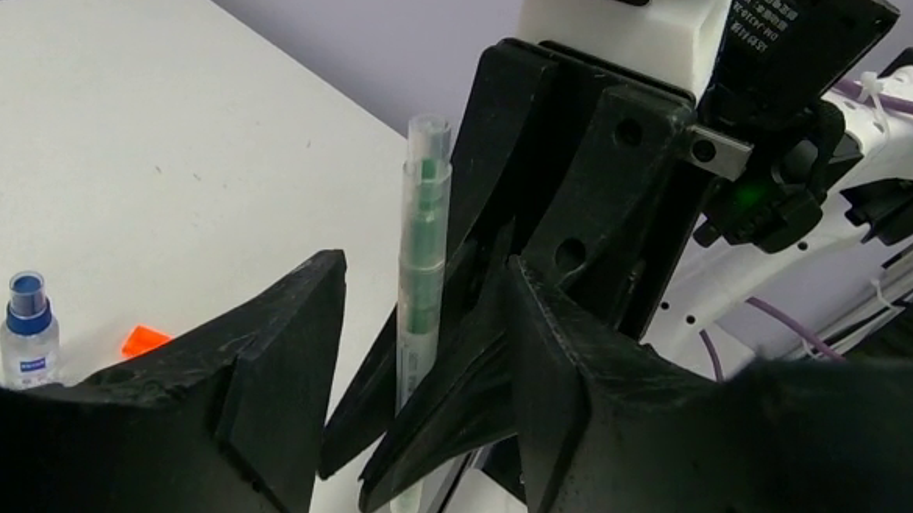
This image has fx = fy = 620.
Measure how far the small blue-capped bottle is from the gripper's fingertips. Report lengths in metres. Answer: 0.337 m
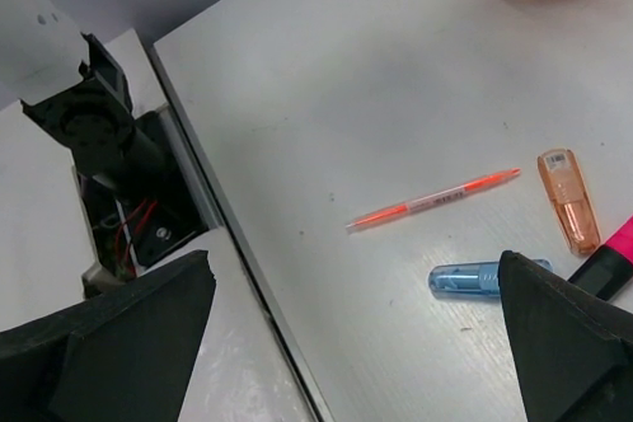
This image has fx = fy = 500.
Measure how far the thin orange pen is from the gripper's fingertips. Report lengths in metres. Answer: 0.254 m
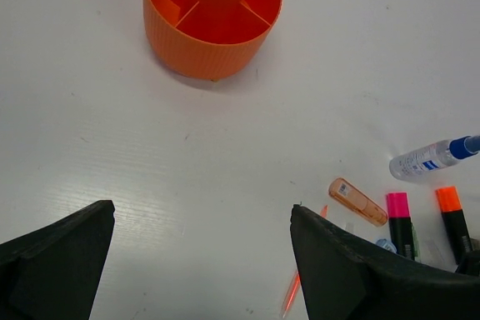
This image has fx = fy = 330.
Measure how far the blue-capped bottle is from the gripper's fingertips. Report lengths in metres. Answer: 0.347 m
